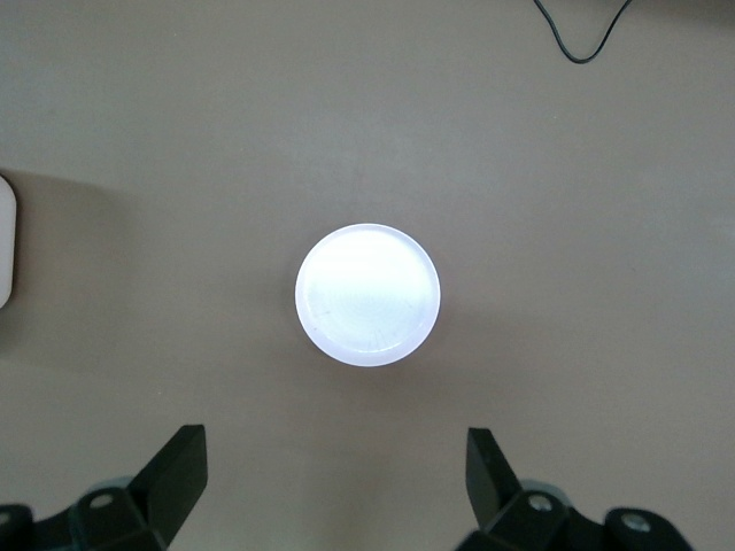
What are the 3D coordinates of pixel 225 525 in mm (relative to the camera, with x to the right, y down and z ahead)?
(-206, 354, 628)

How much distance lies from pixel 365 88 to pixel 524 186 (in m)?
0.236

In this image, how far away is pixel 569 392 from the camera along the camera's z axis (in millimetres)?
595

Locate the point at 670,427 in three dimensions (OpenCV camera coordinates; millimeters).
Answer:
(407, 204, 597)

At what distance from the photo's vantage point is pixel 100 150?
0.576 metres

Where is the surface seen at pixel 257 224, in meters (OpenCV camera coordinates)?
(-0.147, -0.069, 0.582)

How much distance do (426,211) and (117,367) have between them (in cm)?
47.2

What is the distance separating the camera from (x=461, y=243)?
1.894 ft

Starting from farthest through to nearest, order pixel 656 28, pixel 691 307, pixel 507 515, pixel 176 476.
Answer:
pixel 691 307, pixel 656 28, pixel 176 476, pixel 507 515

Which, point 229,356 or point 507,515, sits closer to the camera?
point 507,515

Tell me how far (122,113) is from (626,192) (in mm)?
657

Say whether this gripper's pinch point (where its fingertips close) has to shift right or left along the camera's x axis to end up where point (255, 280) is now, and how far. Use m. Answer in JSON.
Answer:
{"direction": "left", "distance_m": 0.142}

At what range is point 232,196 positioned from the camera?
0.579m

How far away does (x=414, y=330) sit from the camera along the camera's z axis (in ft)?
1.894

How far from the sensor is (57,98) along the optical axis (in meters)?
0.570

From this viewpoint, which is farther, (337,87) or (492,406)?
(492,406)

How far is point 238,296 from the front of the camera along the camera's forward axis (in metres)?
0.594

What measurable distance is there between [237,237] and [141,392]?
0.257 metres

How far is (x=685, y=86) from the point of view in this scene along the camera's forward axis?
0.547 meters

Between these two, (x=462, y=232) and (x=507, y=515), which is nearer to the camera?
(x=507, y=515)

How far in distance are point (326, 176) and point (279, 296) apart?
0.558 feet

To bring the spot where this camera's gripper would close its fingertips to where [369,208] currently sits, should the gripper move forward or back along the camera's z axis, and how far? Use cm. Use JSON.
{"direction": "forward", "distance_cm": 41.2}

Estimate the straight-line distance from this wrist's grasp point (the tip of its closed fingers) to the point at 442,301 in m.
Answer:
0.436

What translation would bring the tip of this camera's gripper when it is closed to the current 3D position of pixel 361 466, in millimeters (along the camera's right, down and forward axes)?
(-2, 203, 451)

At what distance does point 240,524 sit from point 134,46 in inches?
25.95

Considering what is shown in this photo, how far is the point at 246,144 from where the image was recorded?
22.46 inches

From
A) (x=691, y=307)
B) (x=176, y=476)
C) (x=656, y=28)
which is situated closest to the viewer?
(x=176, y=476)
